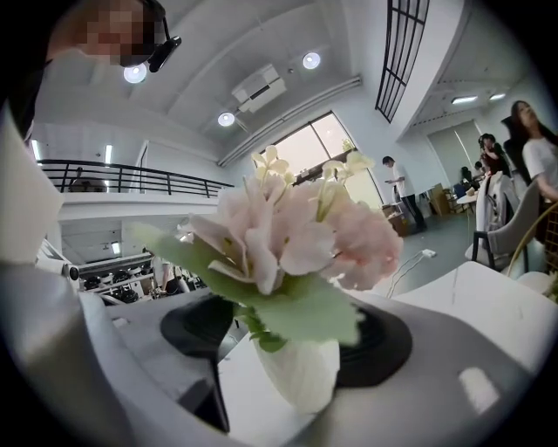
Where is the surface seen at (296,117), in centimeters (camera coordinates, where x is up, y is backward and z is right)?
(396.1, -418.5, 63.9)

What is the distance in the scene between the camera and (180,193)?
3.415 metres

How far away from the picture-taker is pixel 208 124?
4.108 metres

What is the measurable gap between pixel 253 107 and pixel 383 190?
16.278ft

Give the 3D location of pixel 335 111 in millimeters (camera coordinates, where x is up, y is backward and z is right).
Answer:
(3941, -3652, 1959)

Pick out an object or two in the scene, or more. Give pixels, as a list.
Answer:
- vase (301, 374)
- stems (251, 325)

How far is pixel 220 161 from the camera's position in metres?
5.137

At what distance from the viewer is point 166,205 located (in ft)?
8.970

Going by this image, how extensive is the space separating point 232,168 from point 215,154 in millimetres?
960

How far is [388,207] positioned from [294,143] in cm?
389.1

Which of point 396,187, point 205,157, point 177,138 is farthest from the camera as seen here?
point 205,157

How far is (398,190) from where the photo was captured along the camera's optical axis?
8.631 ft

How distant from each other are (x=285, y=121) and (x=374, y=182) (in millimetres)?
3795

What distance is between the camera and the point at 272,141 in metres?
4.742

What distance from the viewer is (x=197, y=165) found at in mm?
4243

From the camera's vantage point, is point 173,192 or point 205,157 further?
point 205,157

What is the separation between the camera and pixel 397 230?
257.6cm

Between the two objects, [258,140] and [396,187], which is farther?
[258,140]
